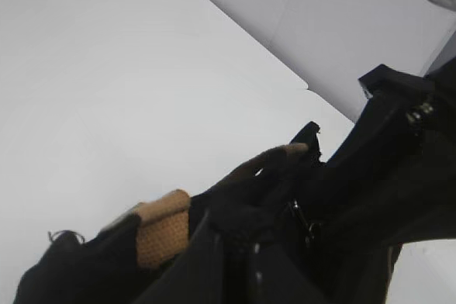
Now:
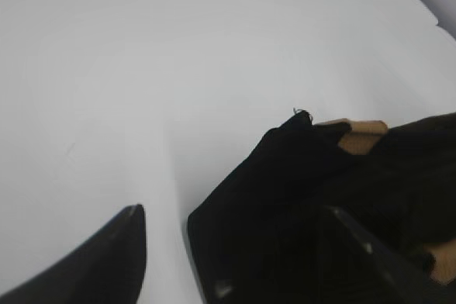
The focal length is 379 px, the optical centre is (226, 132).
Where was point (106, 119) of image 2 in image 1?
out of view
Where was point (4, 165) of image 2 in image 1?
out of view
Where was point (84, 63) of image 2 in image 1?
out of view
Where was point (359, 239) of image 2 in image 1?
on the gripper
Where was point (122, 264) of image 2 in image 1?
on the gripper
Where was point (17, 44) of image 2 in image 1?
out of view
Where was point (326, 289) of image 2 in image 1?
on the gripper
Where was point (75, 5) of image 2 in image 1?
out of view
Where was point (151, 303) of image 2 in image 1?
out of view
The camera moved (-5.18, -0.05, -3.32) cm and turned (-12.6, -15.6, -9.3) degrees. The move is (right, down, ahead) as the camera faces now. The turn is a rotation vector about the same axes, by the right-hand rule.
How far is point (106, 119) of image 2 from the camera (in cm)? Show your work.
Match in image 1: out of view, so can't triangulate
Depth ≈ 31.1 cm
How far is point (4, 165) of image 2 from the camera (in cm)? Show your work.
Match in image 1: out of view, so can't triangulate
Depth ≈ 26.3 cm
